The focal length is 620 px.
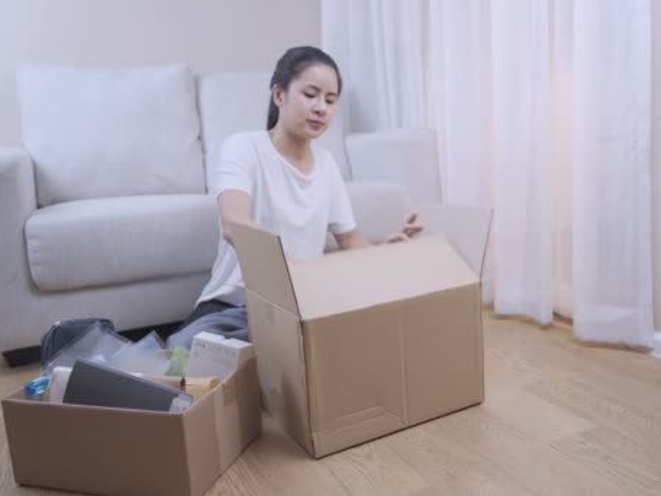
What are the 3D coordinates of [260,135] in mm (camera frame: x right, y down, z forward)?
(-154, -247, 1370)

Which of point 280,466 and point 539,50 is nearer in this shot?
point 280,466

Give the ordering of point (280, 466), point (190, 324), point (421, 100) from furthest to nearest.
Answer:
1. point (421, 100)
2. point (190, 324)
3. point (280, 466)

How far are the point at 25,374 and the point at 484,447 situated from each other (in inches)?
45.0

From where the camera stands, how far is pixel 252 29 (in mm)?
2464

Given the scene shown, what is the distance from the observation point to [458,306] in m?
1.09

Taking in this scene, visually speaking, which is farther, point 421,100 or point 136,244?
point 421,100

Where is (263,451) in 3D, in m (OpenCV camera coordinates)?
(-0.11, 0.35, 1.06)

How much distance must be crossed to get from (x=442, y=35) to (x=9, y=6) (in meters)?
1.47

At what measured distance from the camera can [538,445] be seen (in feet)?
3.34

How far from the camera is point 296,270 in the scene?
99 centimetres

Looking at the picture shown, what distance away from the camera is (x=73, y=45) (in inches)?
88.9

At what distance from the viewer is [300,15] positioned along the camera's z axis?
253cm

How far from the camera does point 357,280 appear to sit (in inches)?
40.7

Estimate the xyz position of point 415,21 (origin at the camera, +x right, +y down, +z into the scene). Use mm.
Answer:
(294, -784, 2126)

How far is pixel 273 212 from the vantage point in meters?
1.35

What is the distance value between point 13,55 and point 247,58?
81 centimetres

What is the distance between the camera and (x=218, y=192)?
1302 millimetres

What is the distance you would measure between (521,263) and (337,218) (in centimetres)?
60

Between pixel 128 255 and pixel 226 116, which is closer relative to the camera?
pixel 128 255

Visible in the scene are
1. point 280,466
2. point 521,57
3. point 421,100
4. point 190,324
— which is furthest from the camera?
point 421,100

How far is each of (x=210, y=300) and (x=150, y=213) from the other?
0.34 metres

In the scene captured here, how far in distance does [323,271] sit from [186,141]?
1.23m
